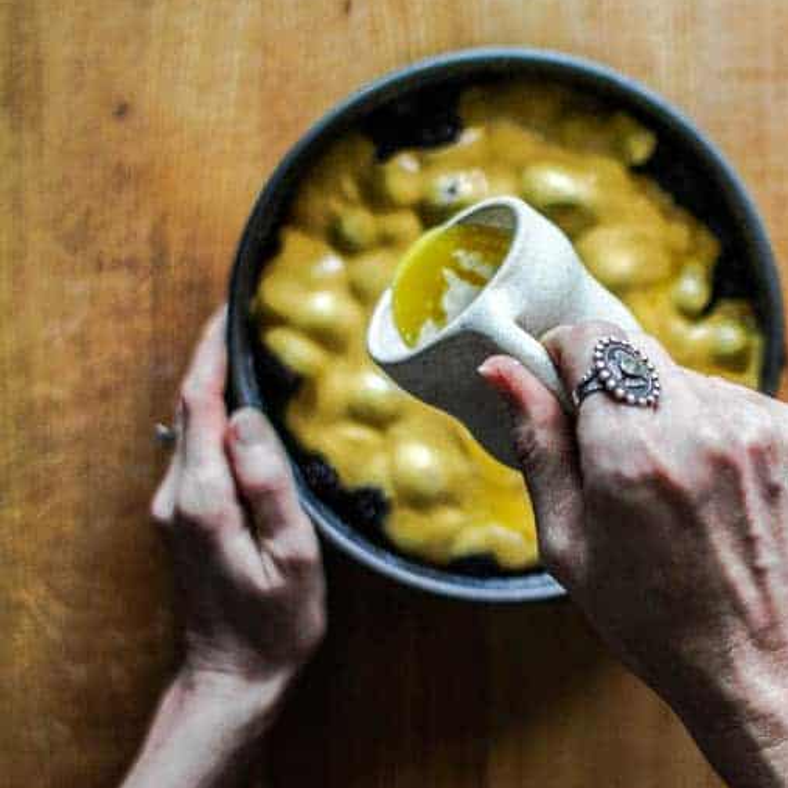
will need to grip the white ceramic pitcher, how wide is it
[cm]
7.2
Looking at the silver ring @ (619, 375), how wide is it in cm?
2.2
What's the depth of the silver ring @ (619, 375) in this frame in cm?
68.0
